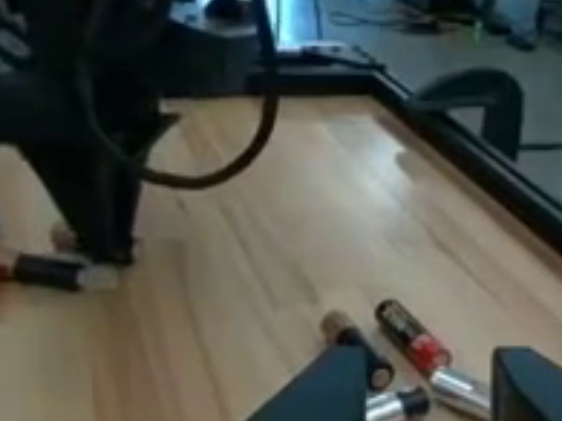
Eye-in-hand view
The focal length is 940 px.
I'd like to know the distance between point <445, 41> and point <370, 30>. Answer in cm. Tell me briefly.
=> ~36.9 cm
I'd like to know the distance between point <223, 134> and point <165, 249>. Answer in cm. Tell me briefly.
=> ~19.3 cm
I'd like to know the distance between point <404, 116> and point <272, 183>. Answer in cm. Tell me briefly.
=> ~17.5 cm
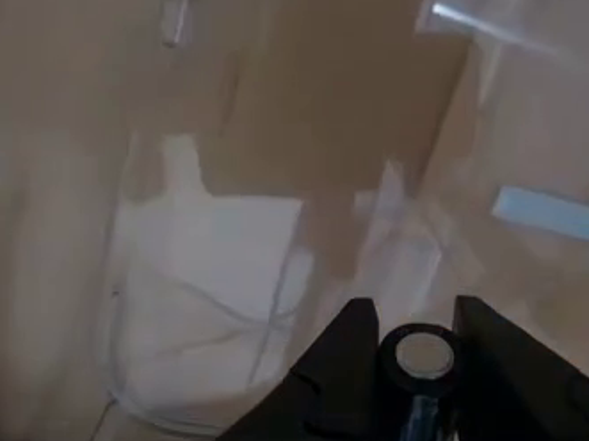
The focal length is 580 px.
I'd like to know the distance between point <584, 144> and point <429, 54>. Answer in cm. Tell me briefly.
=> ~5.0 cm
I'd like to know the distance between point <481, 98> and point <548, 249>. Answer in cm. Tell me briefly.
=> ~4.9 cm
I'd like to know the distance between point <180, 223> and point <274, 25>. Answer in cm. Tell me briefly.
=> ~5.2 cm
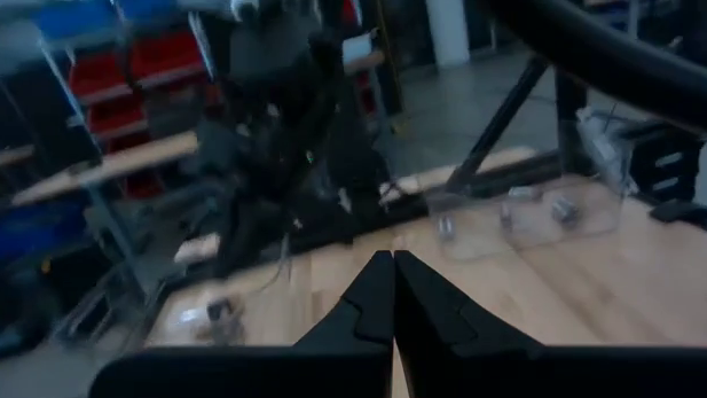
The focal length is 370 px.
I'd like to know the distance between point <288, 36> and point <143, 141>. Answer in cm. Tell me briefly.
=> ~346.3 cm
I'd like to know the distance between point <189, 132> and point <185, 121>. Answer in cm. Tell me briefly.
=> ~9.8 cm
I'd like to know the distance between point <400, 233> and point <314, 131>. Answer in cm. Tell me briefly.
=> ~31.4 cm
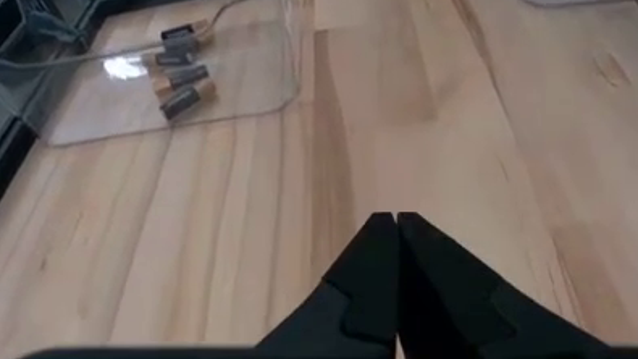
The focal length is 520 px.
I'd like to know the distance between point <186, 136> and point <320, 20>. Answer in cm. Tell me briefly.
=> ~17.9 cm
I'd like to know the distance between point <58, 251> and point <328, 175>. Answer in cm. Tell me briefly.
=> ~18.8 cm
I'd like to know the distance between point <566, 167> and point <7, 156>. Answer in cm. Tell me briefly.
=> ~41.8 cm
